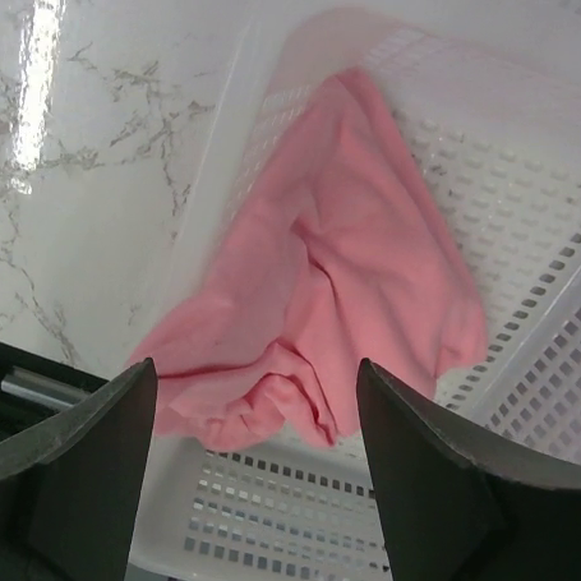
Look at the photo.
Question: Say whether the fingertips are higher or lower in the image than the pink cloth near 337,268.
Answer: lower

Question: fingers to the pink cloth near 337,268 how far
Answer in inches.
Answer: 5.1

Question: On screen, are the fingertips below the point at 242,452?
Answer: no

